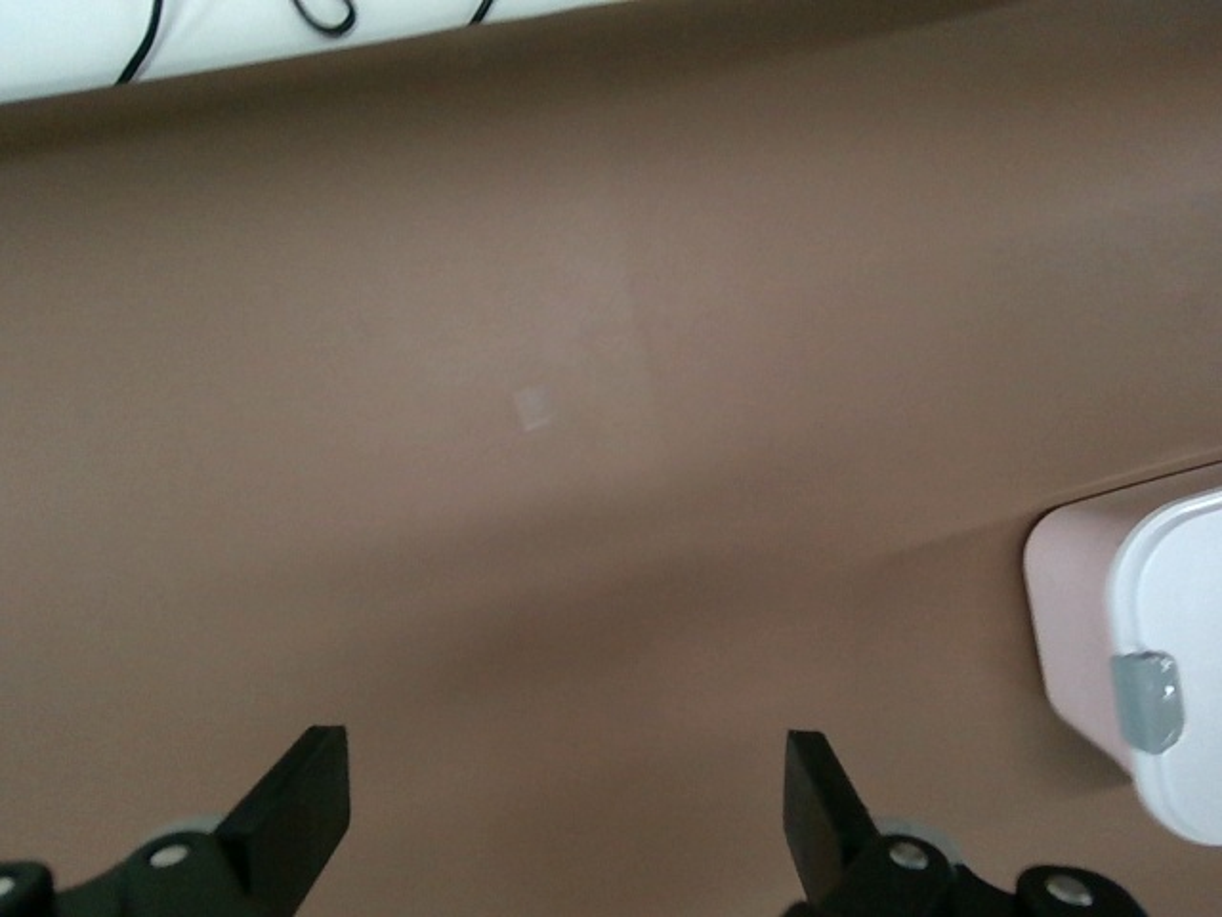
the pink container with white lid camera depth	47.1cm
